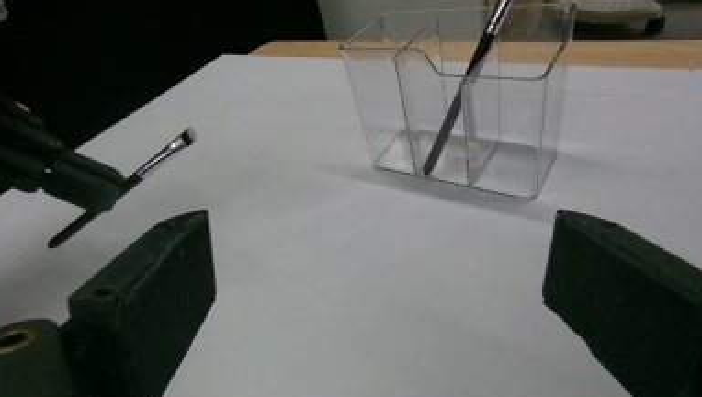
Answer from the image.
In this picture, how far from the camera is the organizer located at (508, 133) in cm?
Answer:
23.3cm
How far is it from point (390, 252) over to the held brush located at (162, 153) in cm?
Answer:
16.2cm
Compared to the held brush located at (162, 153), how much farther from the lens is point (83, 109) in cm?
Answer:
93.0cm
